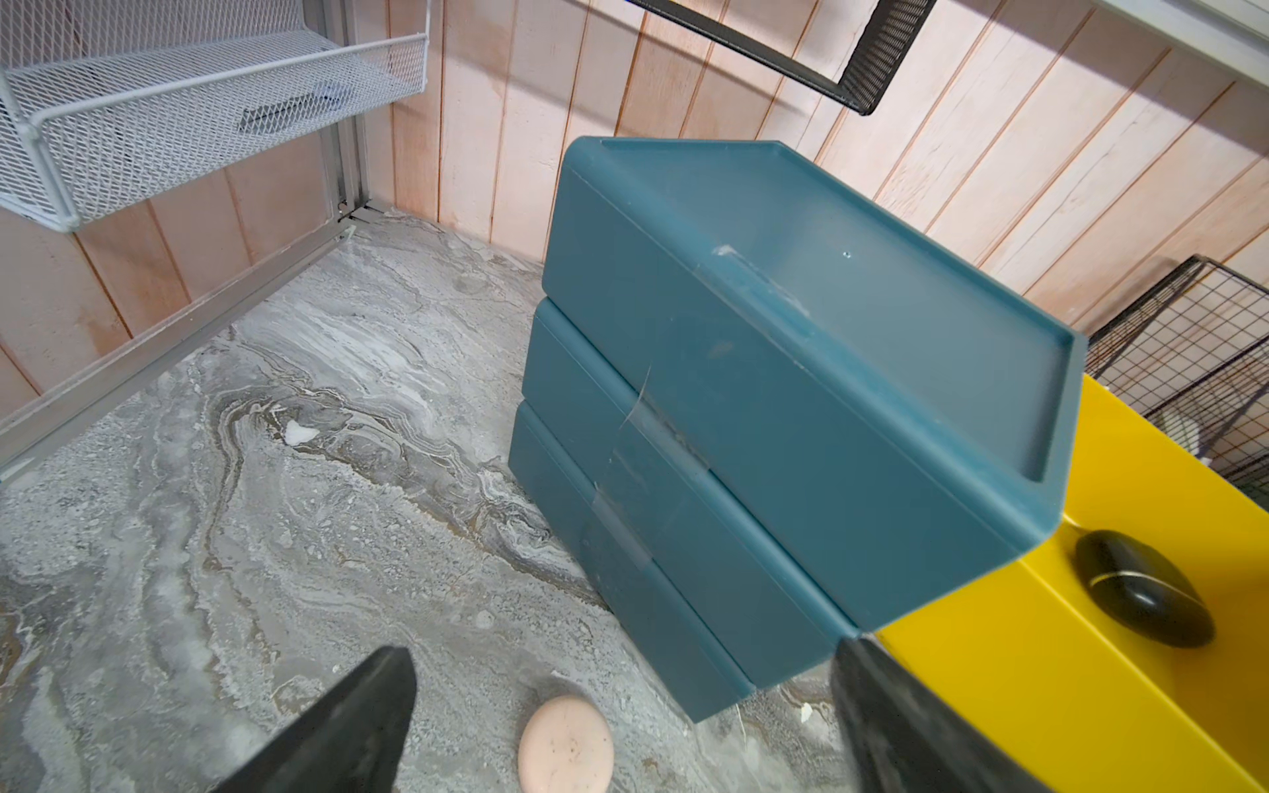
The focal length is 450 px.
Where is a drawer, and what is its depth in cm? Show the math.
Position in the image: (707, 684)
Edges: (512, 440), (726, 707)
Apparent size = √((726 − 512)² + (707 − 440)²) = 342 px
Real size ≈ 19.2 cm
Depth = focal length × real size / apparent size = 450 × 19.2 / 342 = 25.3 cm
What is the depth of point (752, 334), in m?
0.148
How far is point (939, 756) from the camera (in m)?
0.066
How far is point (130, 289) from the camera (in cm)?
35.0
